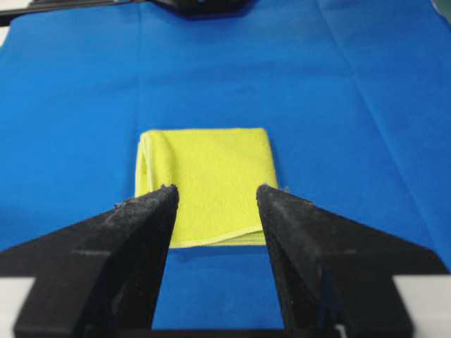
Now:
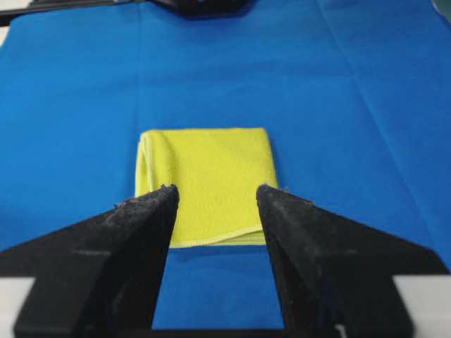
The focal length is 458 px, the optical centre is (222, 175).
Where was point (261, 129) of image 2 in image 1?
[261, 129]
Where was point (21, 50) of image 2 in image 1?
[21, 50]
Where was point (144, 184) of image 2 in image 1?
[144, 184]
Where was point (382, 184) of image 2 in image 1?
[381, 184]
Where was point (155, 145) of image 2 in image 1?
[155, 145]
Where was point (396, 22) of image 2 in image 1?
[396, 23]
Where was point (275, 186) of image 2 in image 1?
[275, 186]
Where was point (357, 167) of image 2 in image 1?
[357, 167]
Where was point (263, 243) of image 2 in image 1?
[263, 243]
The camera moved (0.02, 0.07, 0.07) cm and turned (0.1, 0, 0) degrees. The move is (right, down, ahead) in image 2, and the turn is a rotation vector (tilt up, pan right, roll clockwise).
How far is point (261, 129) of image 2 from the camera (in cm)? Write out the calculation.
Match in image 1: (261, 129)
Lens distortion: small
With the camera's turn undone = (261, 129) rotated by (-0.1, 0, 0) degrees = (261, 130)
Shift in y = 130 - 129 = 1 px, too small to triangulate
Depth by eye ≈ 52.1 cm
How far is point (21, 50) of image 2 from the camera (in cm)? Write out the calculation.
Match in image 1: (21, 50)
Lens distortion: small
With the camera's turn undone = (21, 50) rotated by (-0.1, 0, 0) degrees = (21, 51)
Shift in y = 51 - 50 = 1 px, too small to triangulate
Depth by eye ≈ 70.8 cm
